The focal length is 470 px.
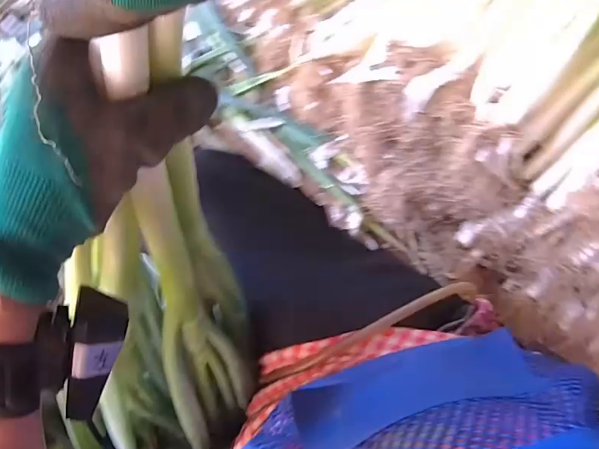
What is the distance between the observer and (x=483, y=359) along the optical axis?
0.903ft

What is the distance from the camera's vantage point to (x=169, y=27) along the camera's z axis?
19.1cm

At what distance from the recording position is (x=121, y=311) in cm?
22.6

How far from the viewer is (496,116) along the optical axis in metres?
0.595

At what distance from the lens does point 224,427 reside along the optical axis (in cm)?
48.3

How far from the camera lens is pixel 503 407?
8.53 inches

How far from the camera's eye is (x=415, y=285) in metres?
0.454

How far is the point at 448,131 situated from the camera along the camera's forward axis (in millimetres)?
635

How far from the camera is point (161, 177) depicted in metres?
0.246

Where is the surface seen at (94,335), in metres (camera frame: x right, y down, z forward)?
(-0.105, 0.051, 0.214)

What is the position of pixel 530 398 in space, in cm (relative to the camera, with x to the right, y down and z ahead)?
(12.5, 9.5, 22.1)

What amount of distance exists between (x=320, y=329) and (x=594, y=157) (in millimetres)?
469

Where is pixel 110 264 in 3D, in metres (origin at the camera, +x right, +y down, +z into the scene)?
(-0.119, 0.021, 0.274)
